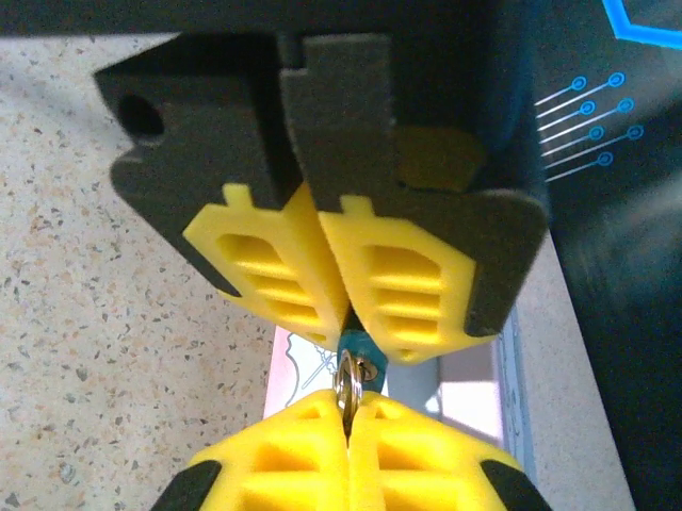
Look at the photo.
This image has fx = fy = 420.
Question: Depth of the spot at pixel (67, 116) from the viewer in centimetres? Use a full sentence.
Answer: The spot at pixel (67, 116) appears at a camera distance of 16.0 cm.

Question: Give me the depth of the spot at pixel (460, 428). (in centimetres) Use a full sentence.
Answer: The estimated depth of the spot at pixel (460, 428) from the camera is 10.9 cm.

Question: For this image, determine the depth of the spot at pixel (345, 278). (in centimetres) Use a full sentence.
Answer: The scene depth at the spot at pixel (345, 278) is 6.4 cm.

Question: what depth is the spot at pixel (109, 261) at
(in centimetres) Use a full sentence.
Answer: The depth of the spot at pixel (109, 261) is 15.6 cm.

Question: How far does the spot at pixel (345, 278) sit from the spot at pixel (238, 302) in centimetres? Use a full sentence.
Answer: A straight line from the spot at pixel (238, 302) to the spot at pixel (345, 278) would be 3.2 cm long.

